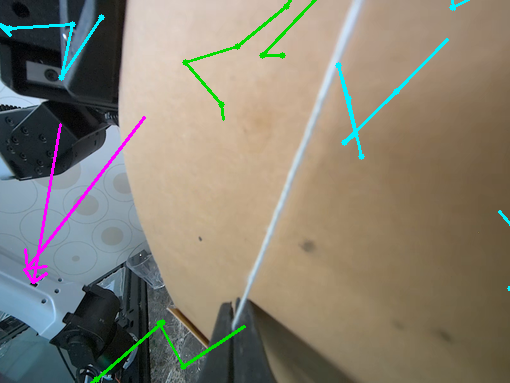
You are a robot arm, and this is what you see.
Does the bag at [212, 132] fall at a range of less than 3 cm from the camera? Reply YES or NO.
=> NO
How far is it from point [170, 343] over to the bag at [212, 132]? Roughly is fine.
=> 45 cm
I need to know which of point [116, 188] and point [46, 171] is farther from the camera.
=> point [116, 188]
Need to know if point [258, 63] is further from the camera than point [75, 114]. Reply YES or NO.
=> NO
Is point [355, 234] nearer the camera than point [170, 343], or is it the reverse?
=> point [355, 234]
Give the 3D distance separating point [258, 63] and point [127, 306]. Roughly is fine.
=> 60 cm
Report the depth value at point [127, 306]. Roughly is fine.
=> 48 cm
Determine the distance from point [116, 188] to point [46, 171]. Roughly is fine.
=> 44 cm
